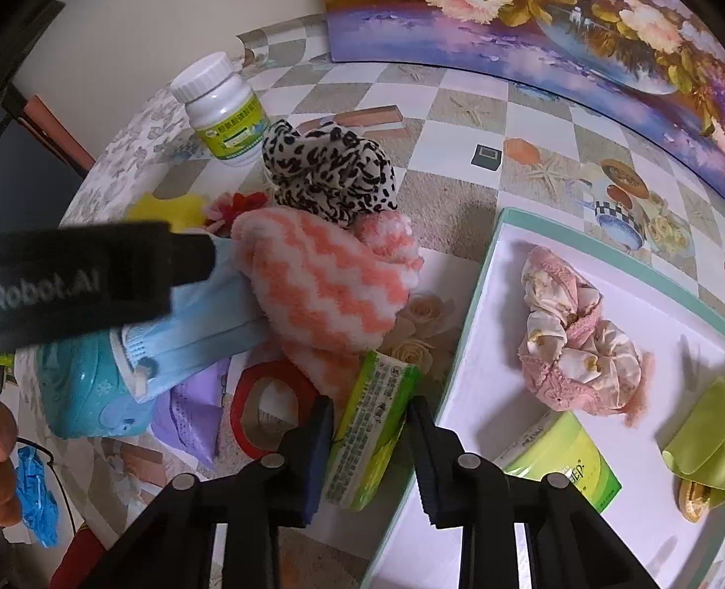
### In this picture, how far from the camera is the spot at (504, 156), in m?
Approx. 0.19 metres

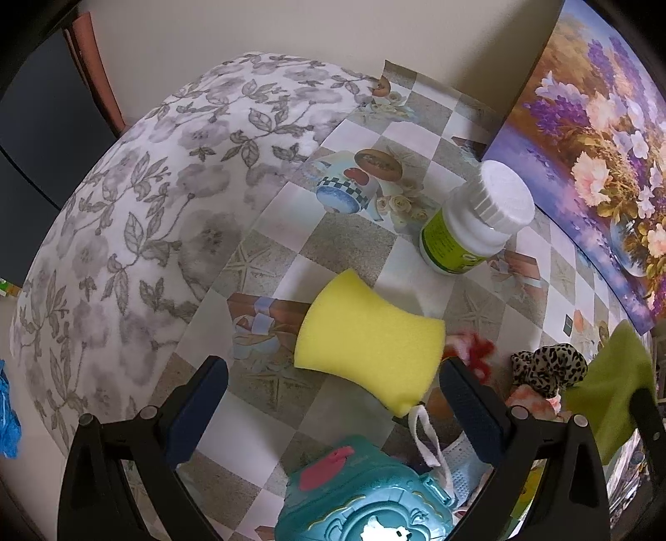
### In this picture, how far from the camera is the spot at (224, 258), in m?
Approx. 0.20 metres

